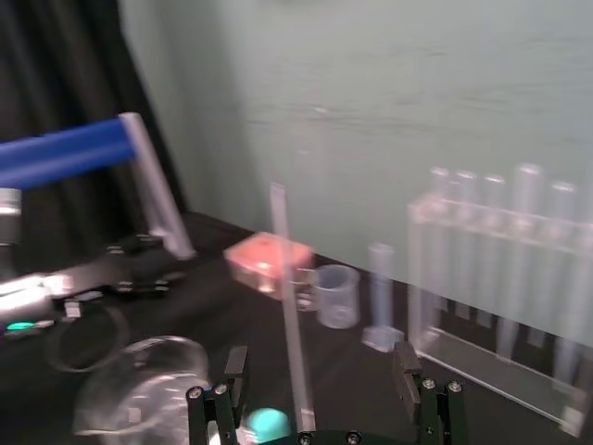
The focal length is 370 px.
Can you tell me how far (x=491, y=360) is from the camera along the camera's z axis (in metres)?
0.391

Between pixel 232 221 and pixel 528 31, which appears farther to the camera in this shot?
pixel 232 221

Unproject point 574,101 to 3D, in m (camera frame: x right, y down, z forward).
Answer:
(0.396, -0.183, 0.523)

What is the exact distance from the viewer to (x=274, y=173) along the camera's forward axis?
3.581 feet

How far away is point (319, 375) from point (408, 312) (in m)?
0.151

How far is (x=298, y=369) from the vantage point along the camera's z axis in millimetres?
431

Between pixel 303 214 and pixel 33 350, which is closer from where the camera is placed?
pixel 33 350

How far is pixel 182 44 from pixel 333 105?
61.3 cm

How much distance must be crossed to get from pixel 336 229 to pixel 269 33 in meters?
0.519

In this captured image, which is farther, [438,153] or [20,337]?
[438,153]

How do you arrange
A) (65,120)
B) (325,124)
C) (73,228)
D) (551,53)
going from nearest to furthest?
1. (551,53)
2. (325,124)
3. (65,120)
4. (73,228)

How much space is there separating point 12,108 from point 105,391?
1056 millimetres

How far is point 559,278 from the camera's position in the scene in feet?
1.913

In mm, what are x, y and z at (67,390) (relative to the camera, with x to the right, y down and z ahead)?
(-293, 204, 454)

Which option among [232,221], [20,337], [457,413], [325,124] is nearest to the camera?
[457,413]

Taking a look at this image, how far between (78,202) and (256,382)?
0.902 meters

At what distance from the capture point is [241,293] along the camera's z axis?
0.584m

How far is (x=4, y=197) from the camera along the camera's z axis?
0.344m

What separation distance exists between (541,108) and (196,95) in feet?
3.261

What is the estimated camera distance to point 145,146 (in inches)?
25.72

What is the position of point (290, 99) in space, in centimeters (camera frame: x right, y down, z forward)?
(-2.4, -32.3, 91.5)

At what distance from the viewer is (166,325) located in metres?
0.540

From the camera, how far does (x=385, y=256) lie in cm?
39.3
